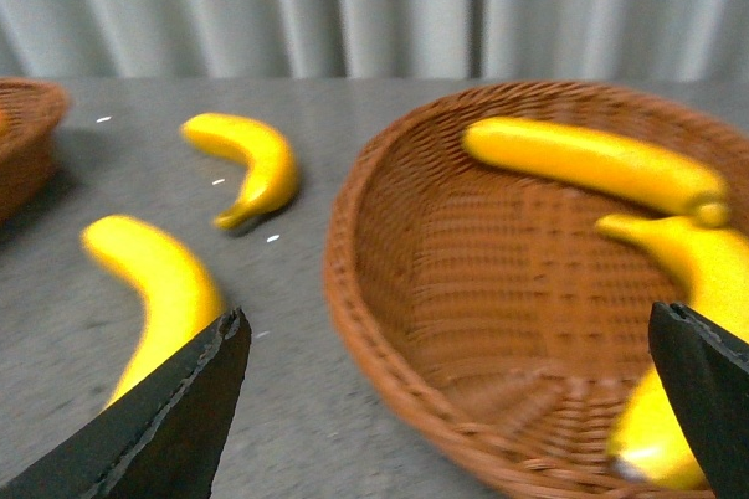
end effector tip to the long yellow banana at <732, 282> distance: 8in
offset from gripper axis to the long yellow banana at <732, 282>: right: 6in, down: 3in
